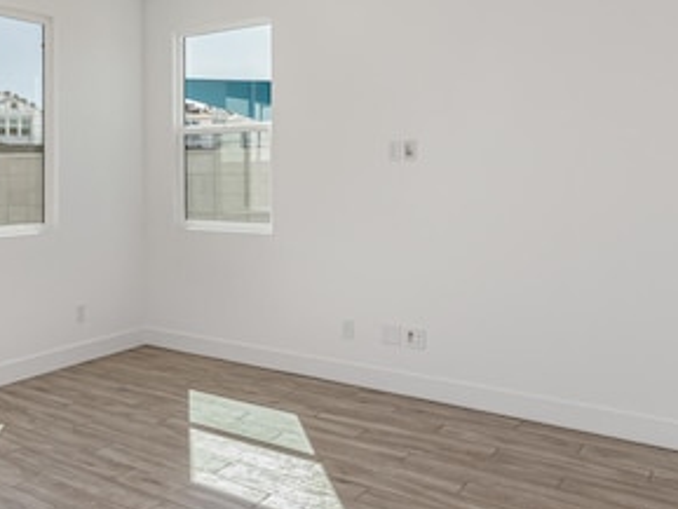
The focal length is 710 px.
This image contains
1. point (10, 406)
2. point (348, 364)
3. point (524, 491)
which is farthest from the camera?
point (348, 364)

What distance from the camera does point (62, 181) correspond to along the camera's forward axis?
4.71m

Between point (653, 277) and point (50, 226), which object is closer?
point (653, 277)

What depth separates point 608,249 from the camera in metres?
3.97

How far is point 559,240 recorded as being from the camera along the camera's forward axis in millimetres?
4074

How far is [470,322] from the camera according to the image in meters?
4.33

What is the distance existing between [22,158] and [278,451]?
259 centimetres

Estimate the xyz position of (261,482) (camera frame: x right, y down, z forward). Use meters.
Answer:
(-0.35, 0.98, 3.21)

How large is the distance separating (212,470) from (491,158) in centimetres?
226

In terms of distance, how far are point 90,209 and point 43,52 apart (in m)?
1.17

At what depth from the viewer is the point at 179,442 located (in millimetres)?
3614

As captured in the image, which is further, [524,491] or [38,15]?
[38,15]

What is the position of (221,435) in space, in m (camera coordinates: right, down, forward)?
(-0.62, 0.92, 3.73)

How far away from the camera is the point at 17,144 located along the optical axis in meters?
4.45

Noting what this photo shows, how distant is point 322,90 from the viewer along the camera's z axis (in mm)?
4631

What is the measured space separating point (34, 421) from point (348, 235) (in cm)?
218

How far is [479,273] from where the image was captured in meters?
4.28

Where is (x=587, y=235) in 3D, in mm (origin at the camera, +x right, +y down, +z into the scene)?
(1244, -119, 4008)

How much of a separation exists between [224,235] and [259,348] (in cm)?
83

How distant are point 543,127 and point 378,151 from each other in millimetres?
949

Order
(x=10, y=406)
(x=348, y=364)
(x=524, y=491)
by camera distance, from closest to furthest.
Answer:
1. (x=524, y=491)
2. (x=10, y=406)
3. (x=348, y=364)

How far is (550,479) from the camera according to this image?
3.45 metres

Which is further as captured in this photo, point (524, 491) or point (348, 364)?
point (348, 364)
